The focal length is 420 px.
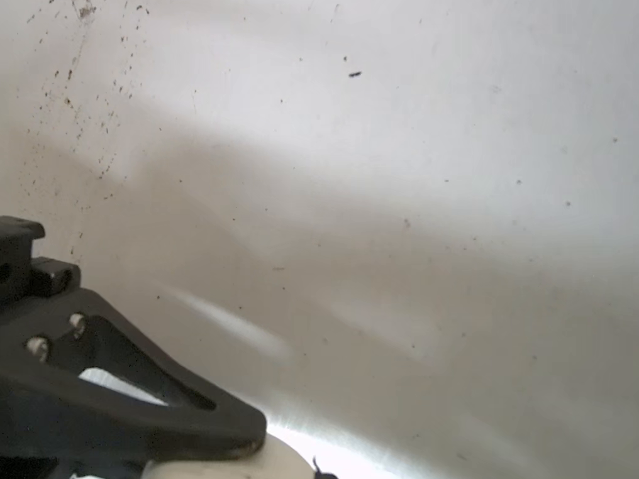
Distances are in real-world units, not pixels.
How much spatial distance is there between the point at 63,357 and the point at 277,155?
4.11 inches

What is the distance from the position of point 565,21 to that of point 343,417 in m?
0.137

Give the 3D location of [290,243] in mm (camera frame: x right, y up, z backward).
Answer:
(-12, -2, -165)

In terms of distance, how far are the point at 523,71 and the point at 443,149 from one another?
3.0cm

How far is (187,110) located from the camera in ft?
0.599

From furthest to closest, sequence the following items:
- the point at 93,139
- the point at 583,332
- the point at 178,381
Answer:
the point at 93,139
the point at 583,332
the point at 178,381

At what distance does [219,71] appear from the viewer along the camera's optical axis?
181 millimetres

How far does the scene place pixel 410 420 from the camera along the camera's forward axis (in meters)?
0.150

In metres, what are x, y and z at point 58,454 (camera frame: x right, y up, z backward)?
(-0.063, -0.049, -0.090)

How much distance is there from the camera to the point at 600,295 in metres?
0.143

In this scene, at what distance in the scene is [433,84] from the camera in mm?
160

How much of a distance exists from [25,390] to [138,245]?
10.2cm

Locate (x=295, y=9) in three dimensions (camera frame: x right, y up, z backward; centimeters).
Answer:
(-1.1, 8.5, -17.5)

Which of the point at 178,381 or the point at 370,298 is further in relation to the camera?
the point at 370,298

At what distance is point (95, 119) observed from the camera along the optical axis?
19.6cm

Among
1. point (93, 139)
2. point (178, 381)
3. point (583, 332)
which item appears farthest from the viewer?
point (93, 139)

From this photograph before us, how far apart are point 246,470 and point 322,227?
0.086 metres

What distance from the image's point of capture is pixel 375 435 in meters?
0.152

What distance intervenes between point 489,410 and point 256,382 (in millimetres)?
77

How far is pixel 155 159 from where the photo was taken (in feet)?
0.604

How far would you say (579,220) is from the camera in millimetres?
146

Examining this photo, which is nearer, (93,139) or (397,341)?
(397,341)
